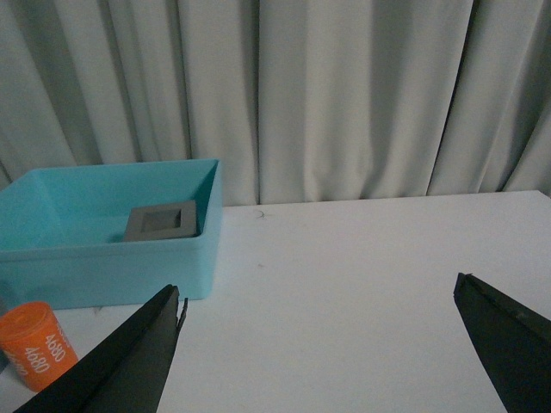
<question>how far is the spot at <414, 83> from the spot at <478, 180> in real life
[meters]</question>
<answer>Estimated: 0.245 meters.</answer>
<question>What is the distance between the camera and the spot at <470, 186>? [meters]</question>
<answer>Estimated at 0.659 meters.</answer>
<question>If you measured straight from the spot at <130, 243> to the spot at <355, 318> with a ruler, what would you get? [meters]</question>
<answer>Best guess: 0.279 meters.</answer>
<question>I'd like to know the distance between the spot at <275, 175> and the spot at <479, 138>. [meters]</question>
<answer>About 0.367 meters apart.</answer>
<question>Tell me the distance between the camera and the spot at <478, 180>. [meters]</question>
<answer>0.650 meters from the camera.</answer>
